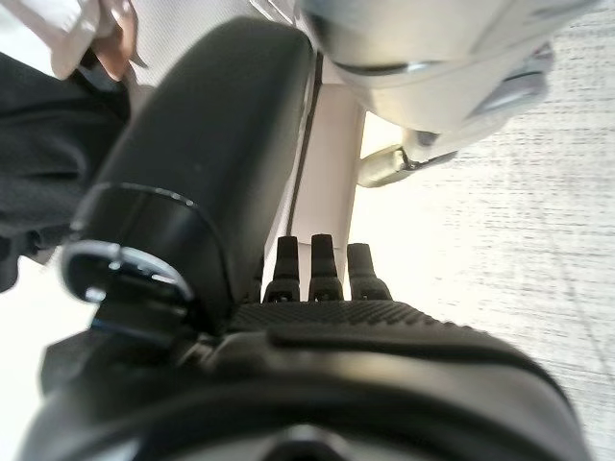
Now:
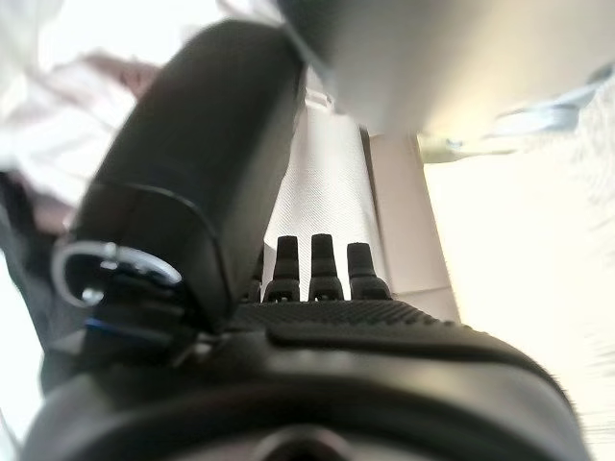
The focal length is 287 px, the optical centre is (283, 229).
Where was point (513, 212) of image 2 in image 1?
[420, 201]
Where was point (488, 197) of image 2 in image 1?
[406, 182]
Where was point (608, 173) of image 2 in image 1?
[504, 189]
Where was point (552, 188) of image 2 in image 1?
[457, 189]
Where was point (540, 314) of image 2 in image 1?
[411, 292]
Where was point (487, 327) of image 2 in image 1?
hidden
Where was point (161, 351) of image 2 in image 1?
on the gripper
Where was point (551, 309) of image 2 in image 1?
[420, 290]
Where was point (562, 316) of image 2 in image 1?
[427, 298]
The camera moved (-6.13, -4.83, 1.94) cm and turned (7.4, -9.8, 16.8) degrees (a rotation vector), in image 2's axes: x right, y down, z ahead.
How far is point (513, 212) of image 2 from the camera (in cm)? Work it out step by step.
Same point in image 1: (420, 201)
Lens distortion: small
With the camera's turn undone = (420, 201) rotated by (-7.4, 9.8, -16.8) degrees = (473, 187)
Parallax in x = 473 - 513 = -40 px
Pixels from centre = 473 - 283 = 190 px
Depth = (focal length * move right - pixels from centre * move ahead) / parallax = (287 * (-6.13) - 190 * 1.94) / (-40) = (-1759.31 - 368.6) / (-40) = -2127.91 / (-40) = 53.2 cm
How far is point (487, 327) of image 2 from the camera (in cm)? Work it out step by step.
Same point in image 1: hidden, so can't triangulate
Depth by eye: about 59.4 cm
